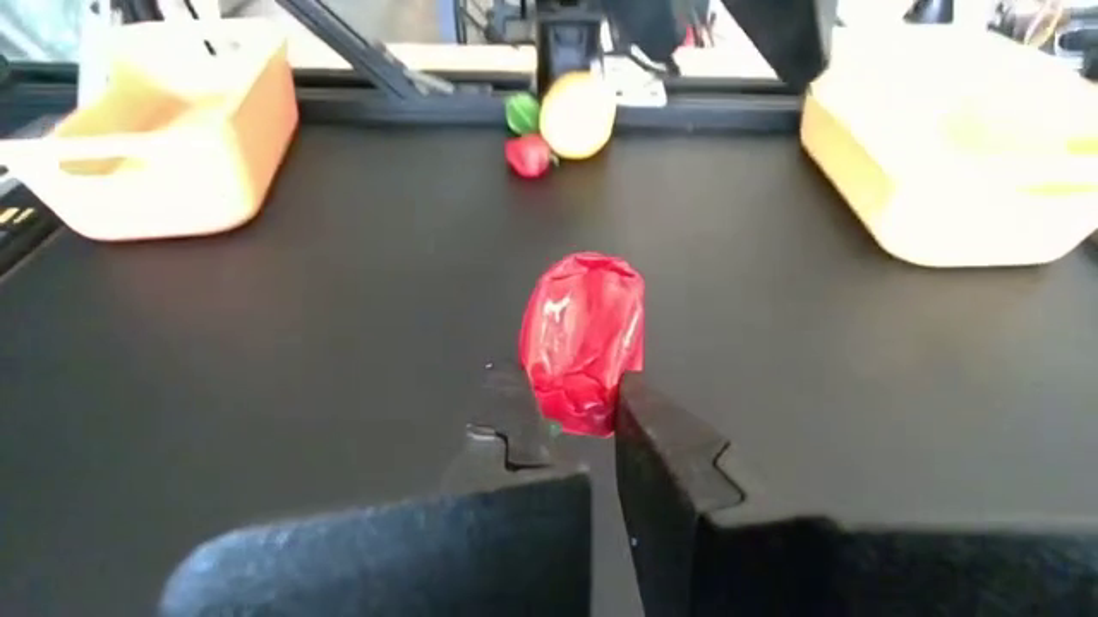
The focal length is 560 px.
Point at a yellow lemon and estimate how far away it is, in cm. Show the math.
Pixel: (577, 103)
Edge pixels: (577, 72), (577, 158)
Span in the image = 158 - 72 = 86 px
Physical span ~ 6.6 cm
Depth = focal length * physical span / span in the image = 560 * 6.6 / 86 = 43.0 cm
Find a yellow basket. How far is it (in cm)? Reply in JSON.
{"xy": [155, 165], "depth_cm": 32.6}
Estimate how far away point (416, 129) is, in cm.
48.1
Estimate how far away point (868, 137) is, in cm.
35.8
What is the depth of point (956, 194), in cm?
30.9
